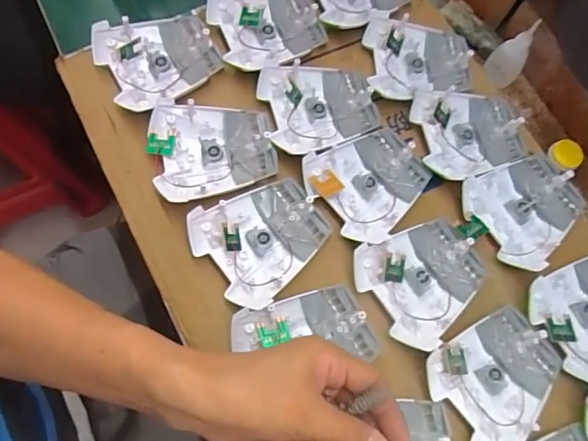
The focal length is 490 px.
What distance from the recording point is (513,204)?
0.457 meters

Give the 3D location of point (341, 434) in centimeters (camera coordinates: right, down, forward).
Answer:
(2.9, 13.1, 29.9)

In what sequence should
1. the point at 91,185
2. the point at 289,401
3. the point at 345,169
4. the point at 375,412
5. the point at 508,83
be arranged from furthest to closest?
the point at 91,185
the point at 508,83
the point at 345,169
the point at 375,412
the point at 289,401

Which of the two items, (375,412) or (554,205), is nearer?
(375,412)

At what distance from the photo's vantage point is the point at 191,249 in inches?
16.55

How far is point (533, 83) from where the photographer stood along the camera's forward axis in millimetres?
518

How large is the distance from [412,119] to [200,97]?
20.6 cm

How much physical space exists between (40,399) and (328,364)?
0.924 ft

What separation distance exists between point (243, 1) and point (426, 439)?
0.443 meters

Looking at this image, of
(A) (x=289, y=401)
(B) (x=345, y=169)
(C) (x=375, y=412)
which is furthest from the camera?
(B) (x=345, y=169)

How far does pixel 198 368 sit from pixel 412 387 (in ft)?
0.656

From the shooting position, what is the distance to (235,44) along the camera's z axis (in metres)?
0.480

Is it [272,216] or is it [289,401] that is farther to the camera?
[272,216]

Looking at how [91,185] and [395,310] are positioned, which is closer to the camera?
[395,310]

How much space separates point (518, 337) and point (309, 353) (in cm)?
21.5

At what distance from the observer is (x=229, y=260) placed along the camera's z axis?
422mm

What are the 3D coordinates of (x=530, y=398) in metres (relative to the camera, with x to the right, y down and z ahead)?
(0.200, 0.150, 0.405)

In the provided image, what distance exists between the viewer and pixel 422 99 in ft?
1.557

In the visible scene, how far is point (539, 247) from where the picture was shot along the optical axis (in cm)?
43.8

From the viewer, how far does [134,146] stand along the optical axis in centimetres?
46.1

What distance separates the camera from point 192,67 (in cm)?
47.8

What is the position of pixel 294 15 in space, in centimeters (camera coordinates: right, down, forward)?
(0.1, -21.0, 49.9)

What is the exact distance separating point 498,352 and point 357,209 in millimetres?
174
